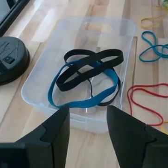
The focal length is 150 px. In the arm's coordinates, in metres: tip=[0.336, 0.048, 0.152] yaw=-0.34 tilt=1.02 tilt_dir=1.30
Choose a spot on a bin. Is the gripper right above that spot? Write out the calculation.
Bin: pixel (38, 76)
Spot straight below the gripper: (93, 159)
Offset right in the picture ~ -0.106 m
Offset up in the picture ~ 0.164 m
Picture right, in the arm's axes = (cos(yaw), sin(yaw)) = (cos(-0.34), sin(-0.34)) = (0.943, -0.333)
Picture up, in the arm's axes = (-sin(yaw), cos(yaw)) = (0.333, 0.943)
Move = offset right * picture right + offset up * picture up = -0.106 * (0.943, -0.333) + 0.164 * (0.333, 0.943) = (-0.045, 0.190) m
New position = tip + move = (0.336, 0.048) + (-0.045, 0.190) = (0.291, 0.238) m
Length of the move = sqrt((-0.045)**2 + 0.190**2) = 0.195 m
Lined up (within 0.02 m)? 0.195 >= 0.02, so no
